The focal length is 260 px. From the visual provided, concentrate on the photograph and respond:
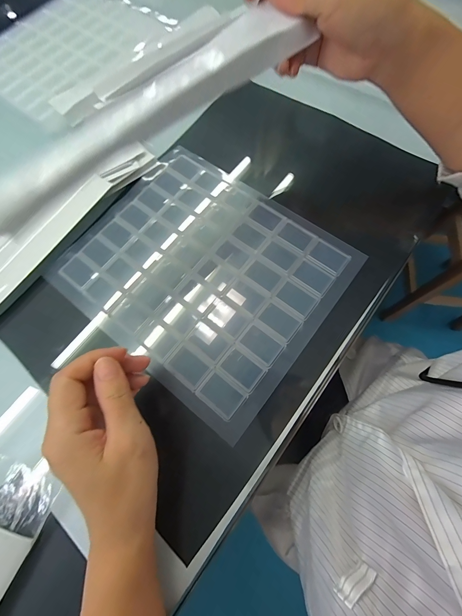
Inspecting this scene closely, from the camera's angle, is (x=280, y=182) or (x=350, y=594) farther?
(x=280, y=182)

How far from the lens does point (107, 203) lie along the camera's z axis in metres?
0.320

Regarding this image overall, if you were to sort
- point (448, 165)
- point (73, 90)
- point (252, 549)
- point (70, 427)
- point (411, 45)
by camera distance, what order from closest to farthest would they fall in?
point (70, 427)
point (411, 45)
point (448, 165)
point (73, 90)
point (252, 549)

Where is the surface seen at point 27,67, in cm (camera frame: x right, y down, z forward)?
(-31.1, -36.8, 39.5)

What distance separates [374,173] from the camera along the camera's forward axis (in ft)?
1.202

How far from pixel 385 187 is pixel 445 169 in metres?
0.088

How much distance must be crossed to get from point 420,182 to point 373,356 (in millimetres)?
255

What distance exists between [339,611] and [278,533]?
0.221 metres

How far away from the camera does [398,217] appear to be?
0.373 metres

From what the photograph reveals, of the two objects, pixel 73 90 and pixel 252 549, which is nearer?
pixel 73 90

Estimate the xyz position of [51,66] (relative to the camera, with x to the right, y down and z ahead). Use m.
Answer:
(-0.274, -0.369, 0.394)

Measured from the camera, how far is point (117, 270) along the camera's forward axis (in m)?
0.293

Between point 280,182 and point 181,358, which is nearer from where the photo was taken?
point 181,358

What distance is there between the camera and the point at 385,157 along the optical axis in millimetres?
350

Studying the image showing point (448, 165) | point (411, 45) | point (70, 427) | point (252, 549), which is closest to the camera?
point (70, 427)

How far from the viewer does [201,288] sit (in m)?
0.281

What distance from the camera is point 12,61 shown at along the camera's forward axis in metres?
0.401

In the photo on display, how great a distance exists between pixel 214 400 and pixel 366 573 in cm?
16.0

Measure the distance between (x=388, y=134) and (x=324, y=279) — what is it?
0.228 meters

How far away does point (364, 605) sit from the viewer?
0.535 feet

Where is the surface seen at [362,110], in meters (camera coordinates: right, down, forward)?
(0.171, -0.257, 0.335)

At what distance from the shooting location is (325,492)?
24.7 cm

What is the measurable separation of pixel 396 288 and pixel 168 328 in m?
1.007
